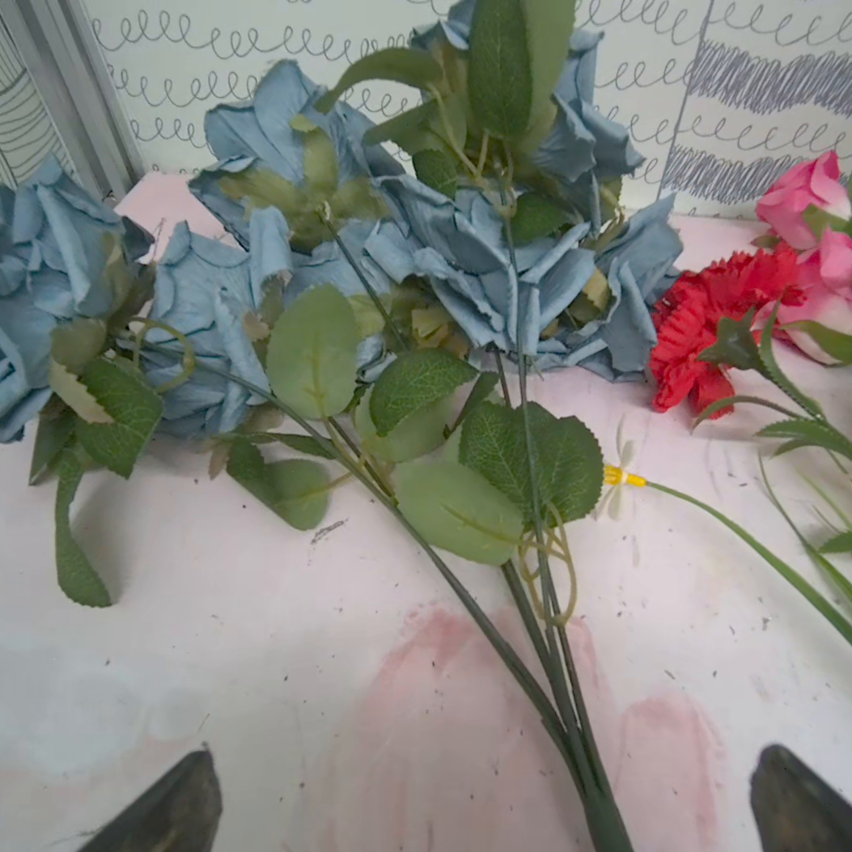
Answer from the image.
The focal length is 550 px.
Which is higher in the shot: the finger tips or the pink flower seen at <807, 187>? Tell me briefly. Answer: The pink flower seen at <807, 187> is higher in the shot.
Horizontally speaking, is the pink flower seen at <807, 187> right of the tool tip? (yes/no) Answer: yes
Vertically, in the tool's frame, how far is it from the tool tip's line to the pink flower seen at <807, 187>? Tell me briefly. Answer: About 8.4 cm up.
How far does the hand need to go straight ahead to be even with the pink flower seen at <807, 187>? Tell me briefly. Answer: 28.2 cm along the approach axis.
